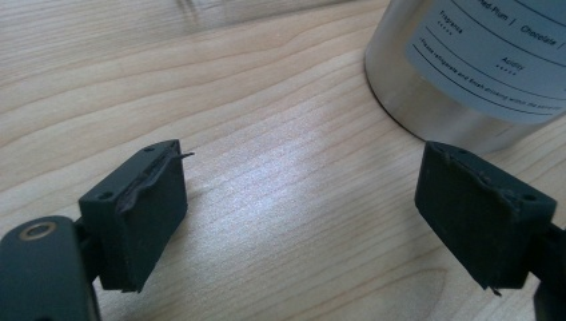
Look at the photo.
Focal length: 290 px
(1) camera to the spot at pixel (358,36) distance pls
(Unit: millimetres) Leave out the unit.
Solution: 158
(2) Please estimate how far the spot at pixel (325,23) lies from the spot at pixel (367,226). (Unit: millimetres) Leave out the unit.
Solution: 112
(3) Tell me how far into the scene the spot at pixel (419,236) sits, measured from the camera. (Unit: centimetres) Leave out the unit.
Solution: 11.1
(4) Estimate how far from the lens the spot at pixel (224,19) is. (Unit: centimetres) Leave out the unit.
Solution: 14.9
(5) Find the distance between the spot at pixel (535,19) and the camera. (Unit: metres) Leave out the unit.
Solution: 0.079
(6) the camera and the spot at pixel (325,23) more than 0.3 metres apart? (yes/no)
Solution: no
